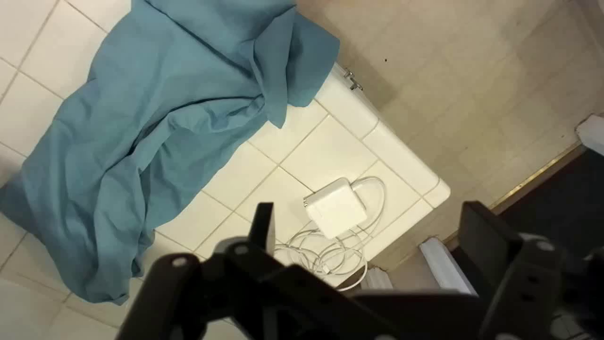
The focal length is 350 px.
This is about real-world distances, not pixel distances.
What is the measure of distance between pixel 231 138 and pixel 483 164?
1603 millimetres

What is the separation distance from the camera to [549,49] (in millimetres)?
1483

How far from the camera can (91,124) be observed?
0.42 metres

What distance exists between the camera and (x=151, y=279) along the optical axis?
3.92 inches

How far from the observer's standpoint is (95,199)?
0.48 m

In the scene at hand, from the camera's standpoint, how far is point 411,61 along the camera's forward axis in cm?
144.0

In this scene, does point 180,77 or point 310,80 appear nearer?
point 180,77

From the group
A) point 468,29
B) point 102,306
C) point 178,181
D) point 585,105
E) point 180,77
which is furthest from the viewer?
point 585,105

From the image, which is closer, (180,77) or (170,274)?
(170,274)

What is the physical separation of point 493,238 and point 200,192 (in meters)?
0.47

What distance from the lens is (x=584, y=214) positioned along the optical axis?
157.5 cm

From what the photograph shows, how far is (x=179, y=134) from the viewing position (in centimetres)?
48.0

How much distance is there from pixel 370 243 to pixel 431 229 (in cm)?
142.1

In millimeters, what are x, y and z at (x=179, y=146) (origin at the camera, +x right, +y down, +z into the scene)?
(-176, -37, 490)

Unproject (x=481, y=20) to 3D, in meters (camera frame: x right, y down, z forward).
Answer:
(0.710, -0.610, 1.391)

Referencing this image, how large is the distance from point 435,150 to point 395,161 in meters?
1.22

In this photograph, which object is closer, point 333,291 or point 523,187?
point 333,291

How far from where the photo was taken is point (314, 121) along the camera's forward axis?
502 millimetres

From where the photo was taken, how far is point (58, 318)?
0.61 metres

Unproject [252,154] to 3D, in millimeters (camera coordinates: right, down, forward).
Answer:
(-77, -27, 518)

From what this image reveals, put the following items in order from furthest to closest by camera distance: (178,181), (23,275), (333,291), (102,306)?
(102,306) > (23,275) > (178,181) > (333,291)

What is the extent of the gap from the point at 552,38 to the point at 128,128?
5.616ft

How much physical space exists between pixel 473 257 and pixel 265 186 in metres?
0.42
